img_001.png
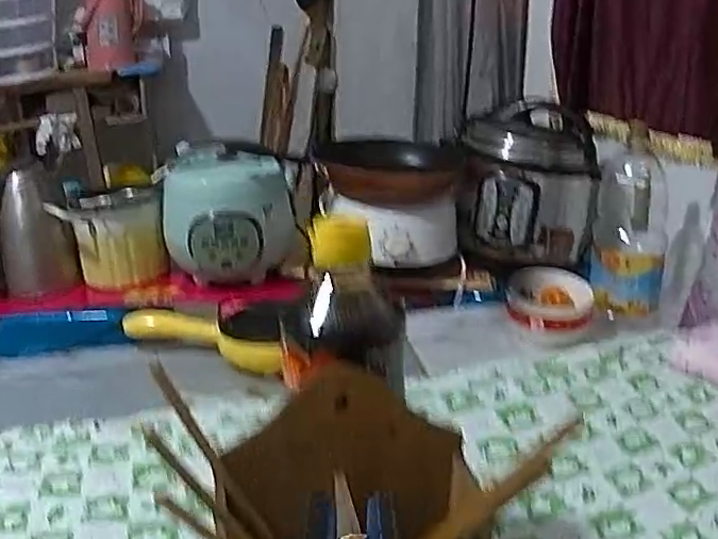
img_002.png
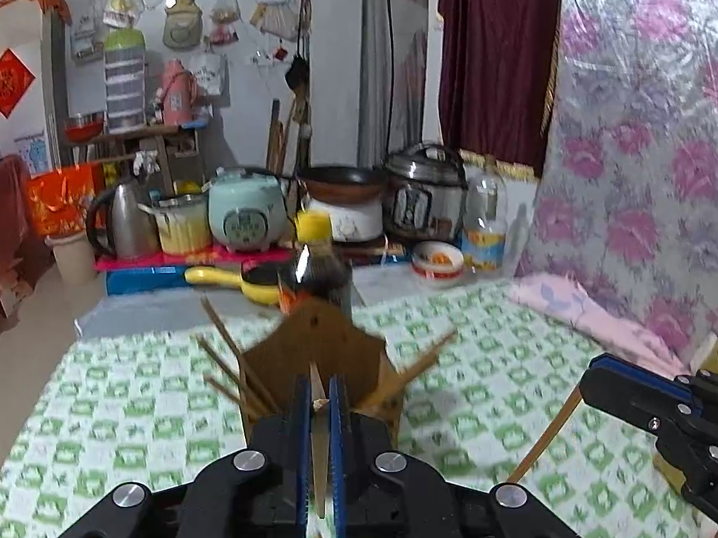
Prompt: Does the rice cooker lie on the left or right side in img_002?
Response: left

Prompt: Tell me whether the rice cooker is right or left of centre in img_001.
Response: left

